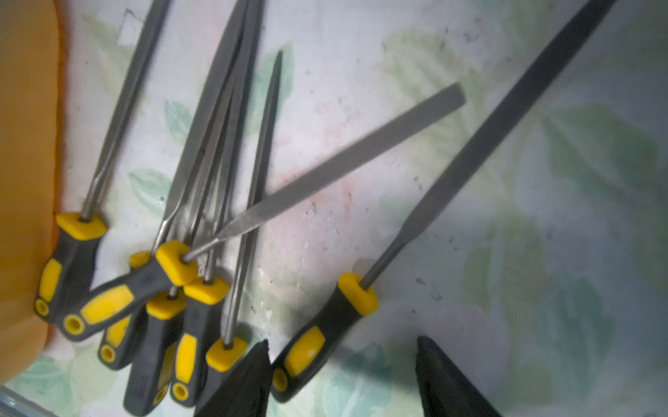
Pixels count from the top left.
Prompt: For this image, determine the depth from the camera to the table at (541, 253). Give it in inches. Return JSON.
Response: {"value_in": 3.2}

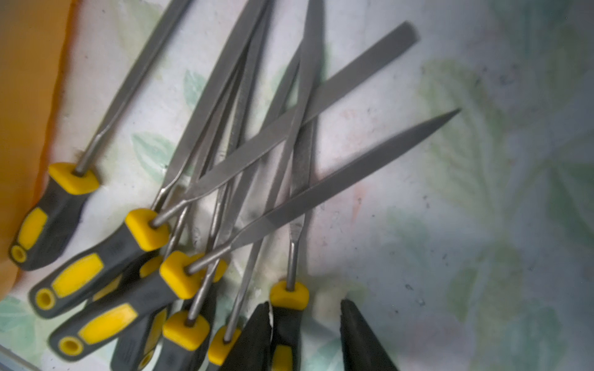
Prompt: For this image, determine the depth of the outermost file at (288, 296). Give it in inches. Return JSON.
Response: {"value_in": 3.5}

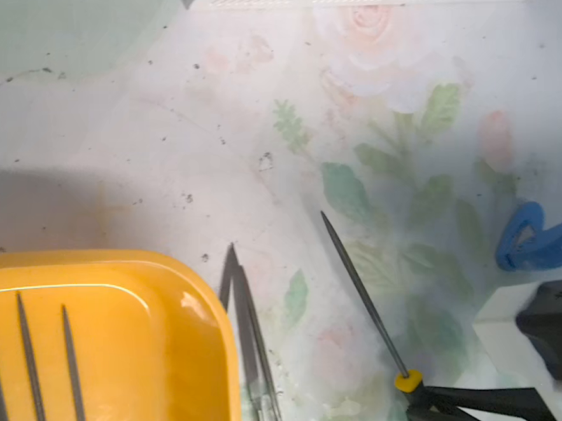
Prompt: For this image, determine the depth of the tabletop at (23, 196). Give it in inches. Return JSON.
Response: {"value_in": 8.1}

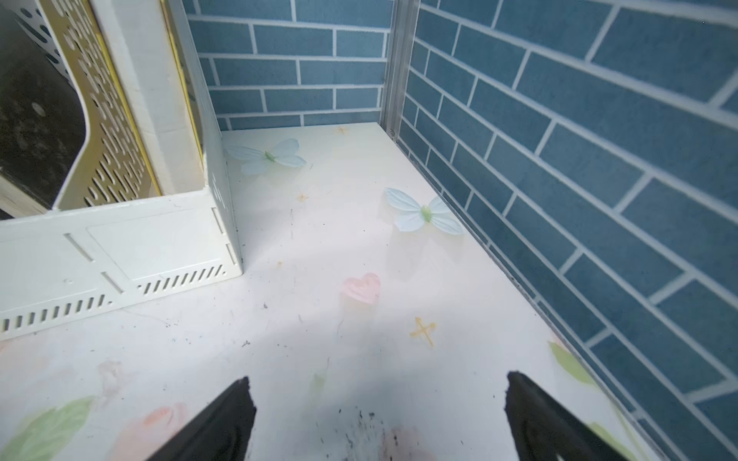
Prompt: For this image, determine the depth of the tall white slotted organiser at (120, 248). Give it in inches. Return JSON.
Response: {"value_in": 7.3}

